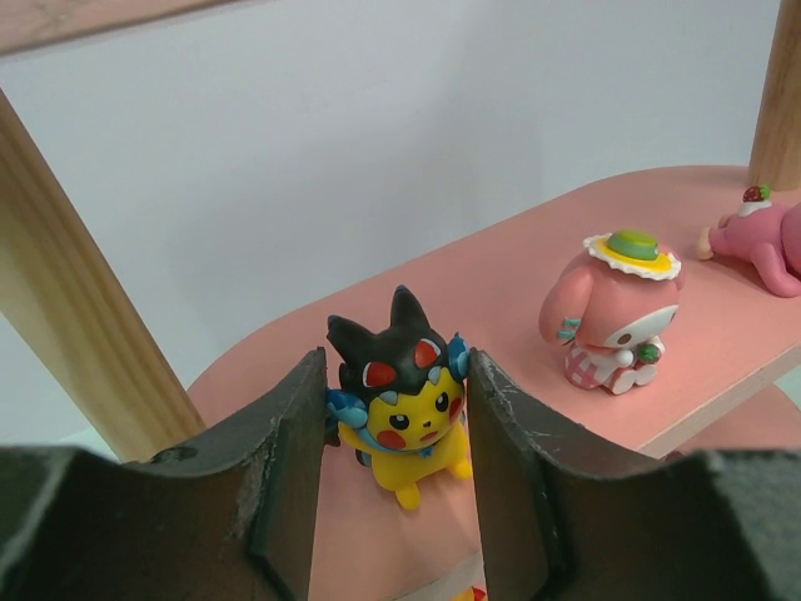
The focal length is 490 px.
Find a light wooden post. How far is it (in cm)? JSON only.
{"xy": [774, 165], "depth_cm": 28.7}
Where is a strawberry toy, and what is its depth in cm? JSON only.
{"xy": [757, 193], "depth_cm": 22.5}
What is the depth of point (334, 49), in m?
0.452
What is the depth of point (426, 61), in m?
0.488
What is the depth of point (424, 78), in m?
0.496
